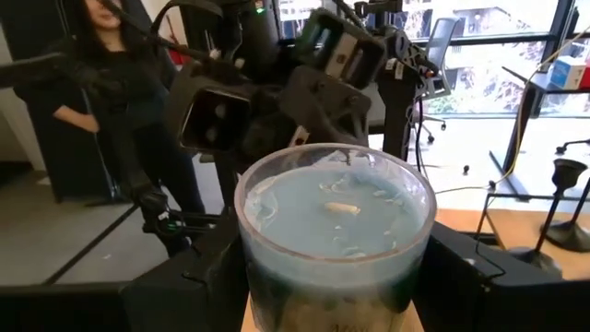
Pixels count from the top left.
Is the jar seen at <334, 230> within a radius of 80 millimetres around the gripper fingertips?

Yes

